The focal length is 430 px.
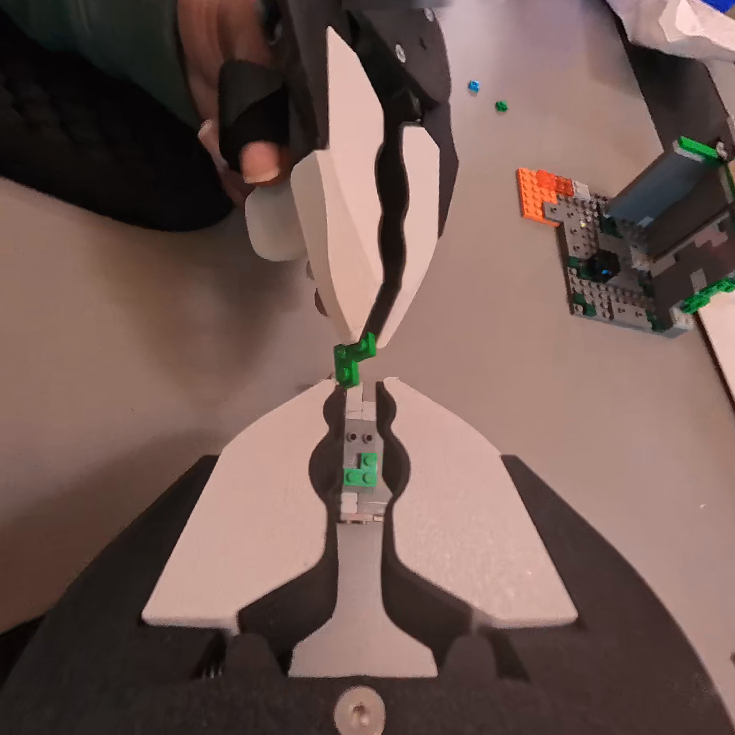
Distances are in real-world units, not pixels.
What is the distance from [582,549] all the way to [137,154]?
0.269m

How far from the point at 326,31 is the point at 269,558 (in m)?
0.150

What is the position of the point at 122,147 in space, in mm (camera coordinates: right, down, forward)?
(-128, -111, 237)

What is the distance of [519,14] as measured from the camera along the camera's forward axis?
475mm

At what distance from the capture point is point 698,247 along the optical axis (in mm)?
326

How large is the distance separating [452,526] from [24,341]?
21.6 centimetres

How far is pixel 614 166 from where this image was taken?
1.371 ft

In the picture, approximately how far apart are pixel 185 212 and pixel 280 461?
0.652 feet

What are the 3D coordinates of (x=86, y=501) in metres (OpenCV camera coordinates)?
(-0.121, 0.060, 0.177)

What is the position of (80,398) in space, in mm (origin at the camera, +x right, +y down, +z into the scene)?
(-132, 16, 195)

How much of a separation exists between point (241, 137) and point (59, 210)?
5.74 inches

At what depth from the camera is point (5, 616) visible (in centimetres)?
15.2

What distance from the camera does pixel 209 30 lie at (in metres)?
0.189

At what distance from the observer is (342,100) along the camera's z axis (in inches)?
5.56

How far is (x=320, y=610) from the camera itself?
0.227ft

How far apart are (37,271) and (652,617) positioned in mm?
268

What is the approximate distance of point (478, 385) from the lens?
0.880 feet

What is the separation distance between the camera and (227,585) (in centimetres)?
6.4
